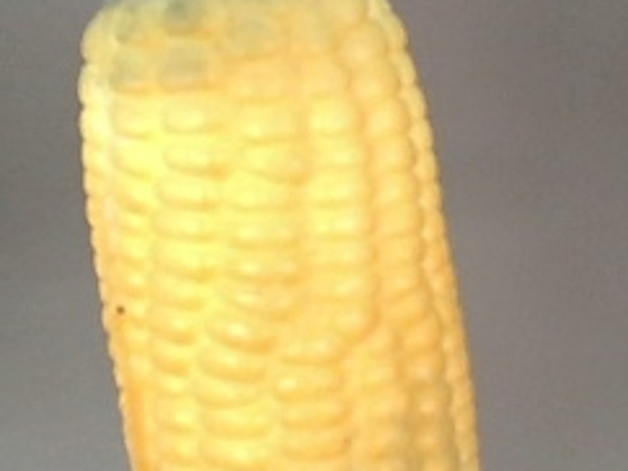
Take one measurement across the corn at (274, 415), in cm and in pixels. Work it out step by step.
True size ≈ 4.5 cm
Endpoints: (129, 439), (470, 383)
Size in pixels = √((470 − 129)² + (439 − 383)²) = 346 px
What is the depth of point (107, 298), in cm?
12.6
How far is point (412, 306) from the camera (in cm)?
12.5
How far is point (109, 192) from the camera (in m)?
0.120
